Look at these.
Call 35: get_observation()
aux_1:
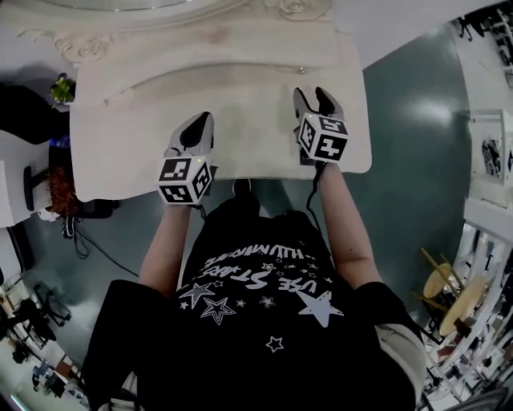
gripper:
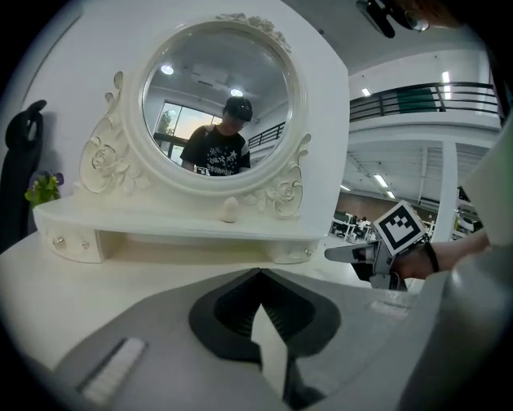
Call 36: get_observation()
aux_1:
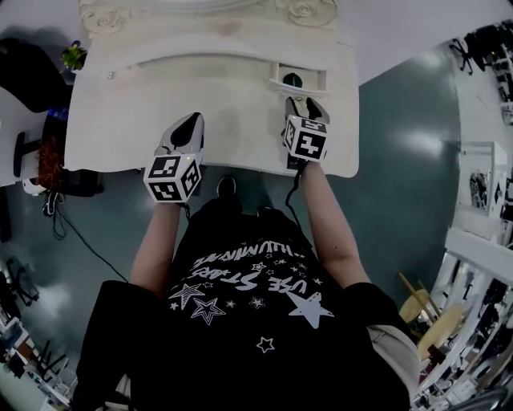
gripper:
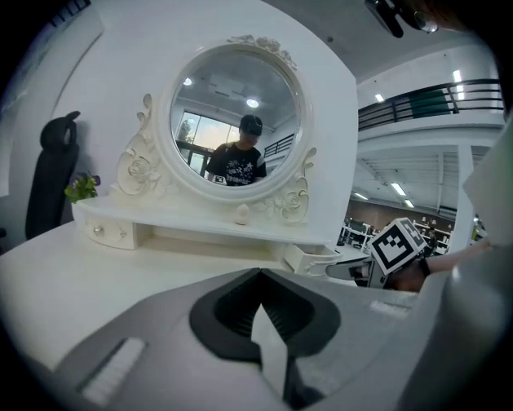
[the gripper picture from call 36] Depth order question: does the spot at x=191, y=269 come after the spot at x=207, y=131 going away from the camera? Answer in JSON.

{"answer": false}

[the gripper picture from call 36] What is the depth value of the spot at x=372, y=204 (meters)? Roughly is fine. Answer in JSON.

{"answer_m": 3.10}

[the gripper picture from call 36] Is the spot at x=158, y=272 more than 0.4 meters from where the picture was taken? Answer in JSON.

{"answer": false}

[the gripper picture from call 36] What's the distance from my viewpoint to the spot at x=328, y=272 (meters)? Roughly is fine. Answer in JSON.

{"answer_m": 0.23}

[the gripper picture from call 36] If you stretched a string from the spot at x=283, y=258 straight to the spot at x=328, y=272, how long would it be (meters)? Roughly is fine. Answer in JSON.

{"answer_m": 0.14}

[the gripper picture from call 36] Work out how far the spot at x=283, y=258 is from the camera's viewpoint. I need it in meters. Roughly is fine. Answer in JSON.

{"answer_m": 0.34}

